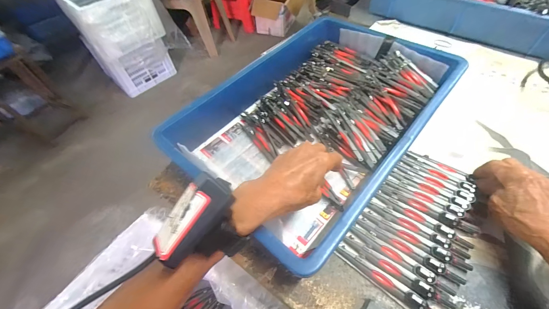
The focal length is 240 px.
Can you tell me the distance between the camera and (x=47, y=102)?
4.407ft

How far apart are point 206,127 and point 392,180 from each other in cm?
30.2

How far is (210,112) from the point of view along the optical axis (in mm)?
402

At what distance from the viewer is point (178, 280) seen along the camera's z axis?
19.8 cm

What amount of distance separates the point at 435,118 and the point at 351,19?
1.193 ft

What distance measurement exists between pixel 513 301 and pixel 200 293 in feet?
1.896

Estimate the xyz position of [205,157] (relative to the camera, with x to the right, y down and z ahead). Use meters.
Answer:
(-0.113, 0.004, 0.400)

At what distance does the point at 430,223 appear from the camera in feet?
1.023

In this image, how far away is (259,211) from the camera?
8.94 inches

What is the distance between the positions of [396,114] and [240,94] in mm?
265

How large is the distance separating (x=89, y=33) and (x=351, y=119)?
4.378 feet

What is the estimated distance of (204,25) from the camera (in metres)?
1.521

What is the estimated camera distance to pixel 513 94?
0.456 m

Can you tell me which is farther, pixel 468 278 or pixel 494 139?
pixel 494 139

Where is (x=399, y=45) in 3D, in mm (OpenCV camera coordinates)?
(226, -196, 442)

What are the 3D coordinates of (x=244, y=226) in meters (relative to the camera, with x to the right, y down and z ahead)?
(-0.027, 0.064, 0.216)

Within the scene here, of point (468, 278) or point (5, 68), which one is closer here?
point (468, 278)

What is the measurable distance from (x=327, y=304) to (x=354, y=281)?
0.138ft

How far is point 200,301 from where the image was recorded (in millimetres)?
587

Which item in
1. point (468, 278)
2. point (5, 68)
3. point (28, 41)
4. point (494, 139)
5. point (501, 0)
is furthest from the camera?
point (28, 41)

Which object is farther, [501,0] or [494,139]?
[501,0]

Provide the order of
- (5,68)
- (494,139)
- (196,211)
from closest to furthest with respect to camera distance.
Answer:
(196,211)
(494,139)
(5,68)

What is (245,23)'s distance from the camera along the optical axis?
71.52 inches
